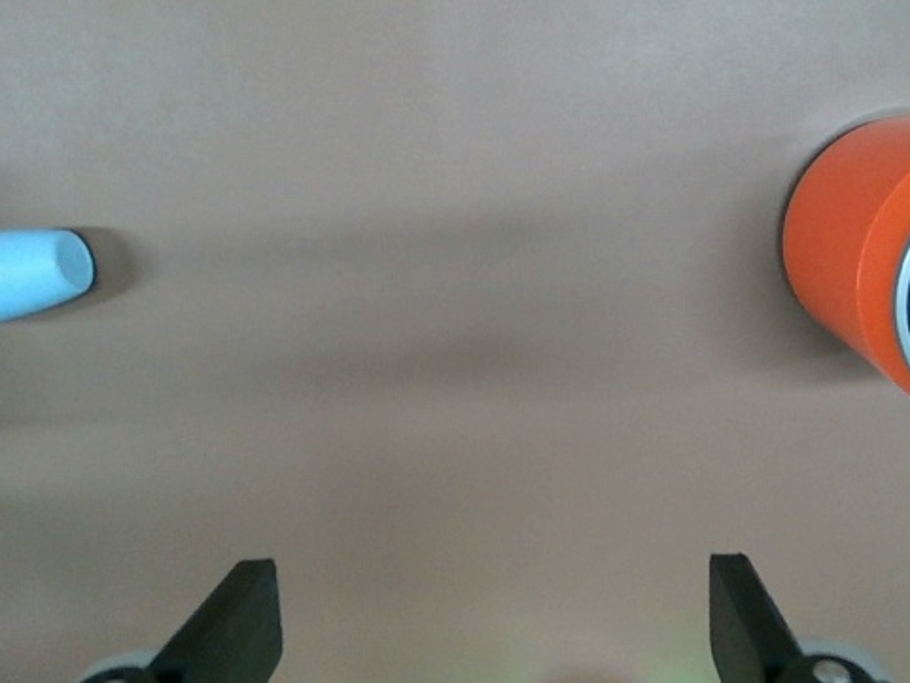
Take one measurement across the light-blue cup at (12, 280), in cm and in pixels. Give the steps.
Actual size ≈ 7.0 cm
Endpoints: (7, 232), (16, 317)
Apparent size = √((16 - 7)² + (317 - 232)²) = 85 px
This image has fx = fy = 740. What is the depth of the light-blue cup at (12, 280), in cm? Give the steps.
Distance = focal length × actual size / apparent size = 740 × 7.0 / 85 = 60.9 cm
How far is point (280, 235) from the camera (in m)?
0.618
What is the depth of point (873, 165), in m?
0.469
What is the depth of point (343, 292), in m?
0.628
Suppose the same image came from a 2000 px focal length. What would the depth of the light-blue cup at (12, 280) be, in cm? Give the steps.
Distance = focal length × actual size / apparent size = 2000 × 7.0 / 85 = 164.7 cm
